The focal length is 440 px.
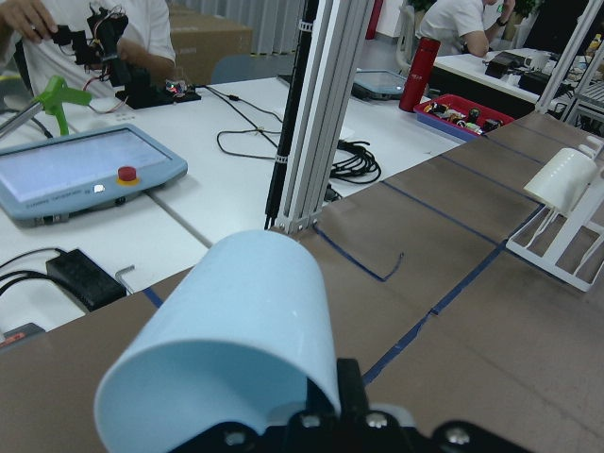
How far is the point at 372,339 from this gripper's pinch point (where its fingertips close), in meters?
0.341

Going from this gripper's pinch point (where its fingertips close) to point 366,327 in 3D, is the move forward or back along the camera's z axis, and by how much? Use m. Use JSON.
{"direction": "forward", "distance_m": 0.342}

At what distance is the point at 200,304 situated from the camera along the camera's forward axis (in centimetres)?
13.2

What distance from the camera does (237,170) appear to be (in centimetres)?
90.3

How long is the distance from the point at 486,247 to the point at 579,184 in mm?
158

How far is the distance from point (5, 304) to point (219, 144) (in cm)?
56.5

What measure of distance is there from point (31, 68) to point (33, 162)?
0.669 m

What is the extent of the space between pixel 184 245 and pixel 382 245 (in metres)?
0.300

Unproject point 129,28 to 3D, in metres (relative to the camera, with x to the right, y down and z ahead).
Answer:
(-0.536, -0.614, 1.343)

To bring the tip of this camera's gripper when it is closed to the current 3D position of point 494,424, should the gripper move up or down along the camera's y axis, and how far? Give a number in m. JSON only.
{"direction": "down", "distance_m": 0.134}

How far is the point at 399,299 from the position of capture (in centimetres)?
55.2

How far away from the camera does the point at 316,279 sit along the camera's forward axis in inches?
6.94

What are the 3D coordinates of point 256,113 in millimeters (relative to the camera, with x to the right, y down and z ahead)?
(-129, -307, 1170)

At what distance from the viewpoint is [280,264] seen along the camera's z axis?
16.2 cm

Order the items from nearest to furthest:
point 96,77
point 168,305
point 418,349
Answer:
point 168,305
point 418,349
point 96,77

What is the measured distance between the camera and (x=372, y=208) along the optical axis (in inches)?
28.65

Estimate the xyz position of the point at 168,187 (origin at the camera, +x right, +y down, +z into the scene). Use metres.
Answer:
(-0.248, -0.075, 0.801)

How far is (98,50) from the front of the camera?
1015mm

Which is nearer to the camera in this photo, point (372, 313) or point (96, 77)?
point (372, 313)

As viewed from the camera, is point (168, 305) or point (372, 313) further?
point (372, 313)

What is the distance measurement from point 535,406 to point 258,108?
0.982 meters

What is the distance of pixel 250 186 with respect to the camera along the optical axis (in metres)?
0.860

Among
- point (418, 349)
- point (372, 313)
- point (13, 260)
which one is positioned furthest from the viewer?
point (13, 260)

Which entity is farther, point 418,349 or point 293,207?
point 293,207

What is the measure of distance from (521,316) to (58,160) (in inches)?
29.95

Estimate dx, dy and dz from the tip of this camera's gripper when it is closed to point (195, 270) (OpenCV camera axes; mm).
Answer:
(-53, -42, 2)

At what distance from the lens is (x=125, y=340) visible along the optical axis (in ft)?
1.394
